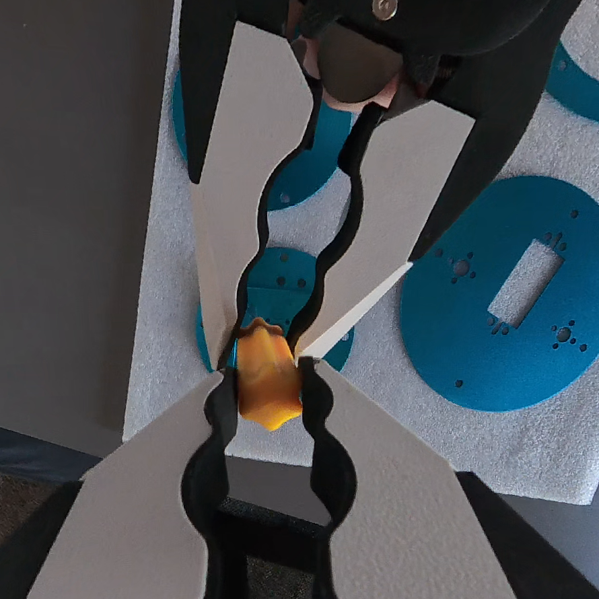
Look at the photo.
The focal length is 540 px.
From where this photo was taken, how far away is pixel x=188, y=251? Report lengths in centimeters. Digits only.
27.0
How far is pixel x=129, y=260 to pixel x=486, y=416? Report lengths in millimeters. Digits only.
208
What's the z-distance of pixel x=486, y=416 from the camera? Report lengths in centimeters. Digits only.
30.2
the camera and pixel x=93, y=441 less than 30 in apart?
yes
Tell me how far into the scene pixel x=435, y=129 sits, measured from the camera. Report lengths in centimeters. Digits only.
16.0
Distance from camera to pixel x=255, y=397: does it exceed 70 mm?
yes
